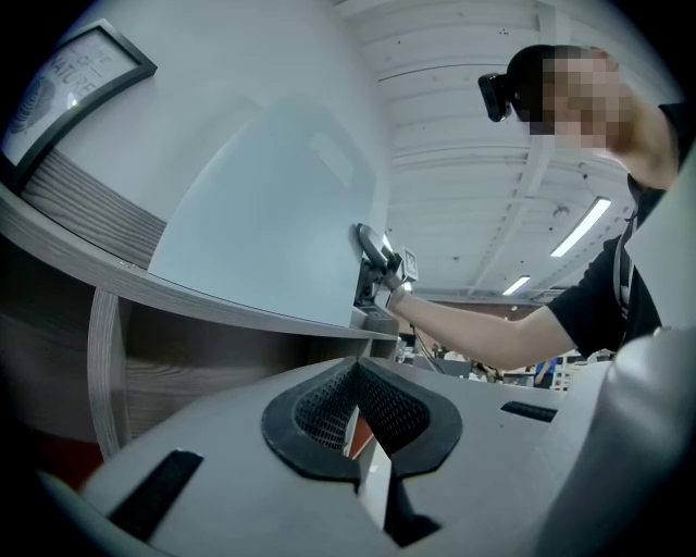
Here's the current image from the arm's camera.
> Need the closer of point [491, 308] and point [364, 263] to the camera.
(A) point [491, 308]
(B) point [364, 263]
(B) point [364, 263]
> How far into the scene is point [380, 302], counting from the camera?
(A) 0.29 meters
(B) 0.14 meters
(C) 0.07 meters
(A) 0.29 meters
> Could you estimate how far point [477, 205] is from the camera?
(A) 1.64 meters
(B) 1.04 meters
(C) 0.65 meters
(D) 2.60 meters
(A) 1.64 meters
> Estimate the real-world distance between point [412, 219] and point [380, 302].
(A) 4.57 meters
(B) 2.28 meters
(B) 2.28 meters
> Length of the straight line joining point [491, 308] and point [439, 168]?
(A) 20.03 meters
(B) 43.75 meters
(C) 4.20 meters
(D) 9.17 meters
(C) 4.20 meters
